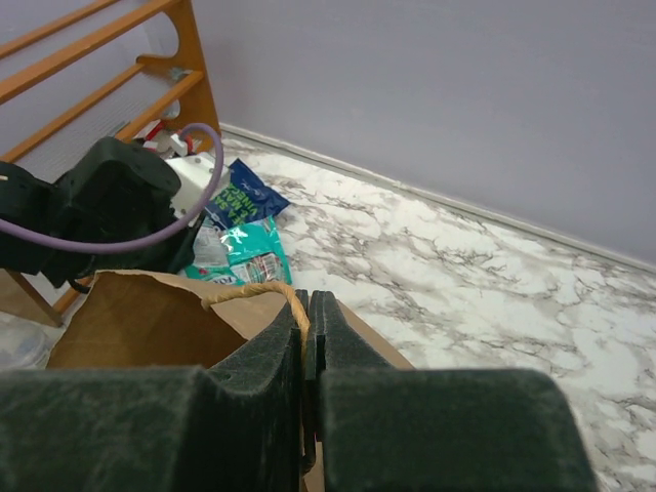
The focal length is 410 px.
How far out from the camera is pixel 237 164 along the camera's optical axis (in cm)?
70.1

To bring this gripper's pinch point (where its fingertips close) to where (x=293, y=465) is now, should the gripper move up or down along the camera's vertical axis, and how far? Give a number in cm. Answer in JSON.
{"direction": "down", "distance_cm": 2.1}

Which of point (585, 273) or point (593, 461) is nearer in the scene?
point (593, 461)

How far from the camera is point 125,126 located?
63.3cm

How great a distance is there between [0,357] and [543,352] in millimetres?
688

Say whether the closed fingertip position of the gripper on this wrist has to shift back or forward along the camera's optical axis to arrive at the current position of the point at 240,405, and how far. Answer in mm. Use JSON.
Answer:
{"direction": "back", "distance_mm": 107}

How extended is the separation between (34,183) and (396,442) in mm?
387

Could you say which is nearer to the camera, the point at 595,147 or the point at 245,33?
the point at 595,147

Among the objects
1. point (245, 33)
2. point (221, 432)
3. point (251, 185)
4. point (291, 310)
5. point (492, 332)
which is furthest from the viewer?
point (245, 33)

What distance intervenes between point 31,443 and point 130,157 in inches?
13.07

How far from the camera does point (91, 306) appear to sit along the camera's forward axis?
24.2 cm

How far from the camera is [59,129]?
2.050 ft

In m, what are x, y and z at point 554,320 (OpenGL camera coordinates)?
(0.314, -0.102, -0.561)

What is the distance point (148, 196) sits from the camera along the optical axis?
32.9 cm

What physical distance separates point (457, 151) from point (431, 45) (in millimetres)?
175

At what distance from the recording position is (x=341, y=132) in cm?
77.5

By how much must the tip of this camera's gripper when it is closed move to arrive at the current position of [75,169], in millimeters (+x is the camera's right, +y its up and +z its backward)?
(-201, 82, -177)

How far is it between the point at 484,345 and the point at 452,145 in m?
0.335

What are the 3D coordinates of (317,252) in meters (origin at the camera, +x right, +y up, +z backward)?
(-0.020, -0.008, -0.653)

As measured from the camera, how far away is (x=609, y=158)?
0.568 m

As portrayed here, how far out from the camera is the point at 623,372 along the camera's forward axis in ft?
1.669

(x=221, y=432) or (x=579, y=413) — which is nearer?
(x=221, y=432)

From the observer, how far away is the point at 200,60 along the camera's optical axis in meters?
0.733

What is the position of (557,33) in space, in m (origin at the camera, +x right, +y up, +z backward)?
(0.287, 0.271, -0.503)

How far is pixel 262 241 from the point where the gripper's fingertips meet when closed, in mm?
475

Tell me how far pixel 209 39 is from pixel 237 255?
0.473m

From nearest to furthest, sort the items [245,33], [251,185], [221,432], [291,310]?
1. [221,432]
2. [291,310]
3. [251,185]
4. [245,33]
